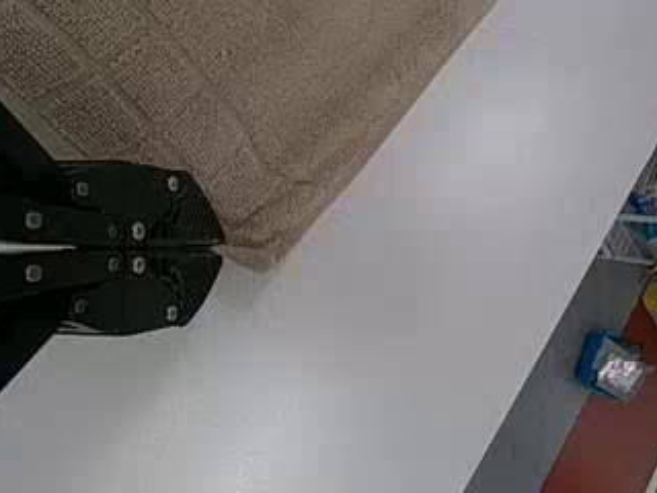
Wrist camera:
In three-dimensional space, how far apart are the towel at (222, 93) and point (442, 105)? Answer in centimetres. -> ~13.0 centimetres
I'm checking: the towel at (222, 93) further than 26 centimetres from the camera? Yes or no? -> No
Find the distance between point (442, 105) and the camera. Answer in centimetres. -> Looks like 26.3 centimetres.
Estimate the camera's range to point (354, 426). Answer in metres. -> Roughly 0.259 metres from the viewpoint.
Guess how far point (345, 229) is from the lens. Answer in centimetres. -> I'd say 24.3 centimetres.
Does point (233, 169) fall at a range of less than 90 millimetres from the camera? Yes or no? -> No
